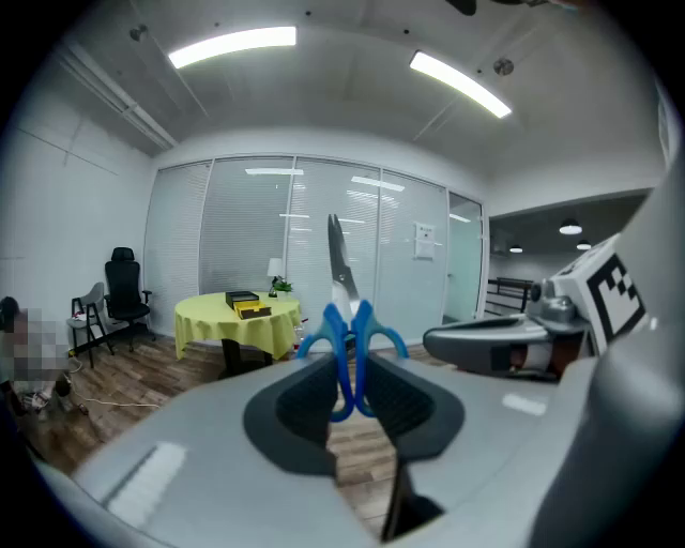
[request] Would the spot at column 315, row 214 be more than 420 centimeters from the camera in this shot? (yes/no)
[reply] No
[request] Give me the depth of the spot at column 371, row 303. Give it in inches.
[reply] 77.6 inches
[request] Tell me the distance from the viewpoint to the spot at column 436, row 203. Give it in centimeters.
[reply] 207.7 centimeters
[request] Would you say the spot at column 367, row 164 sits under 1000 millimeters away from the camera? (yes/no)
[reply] No
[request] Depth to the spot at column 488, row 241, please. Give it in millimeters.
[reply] 2326 millimeters
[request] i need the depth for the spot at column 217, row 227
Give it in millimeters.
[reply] 1562 millimeters
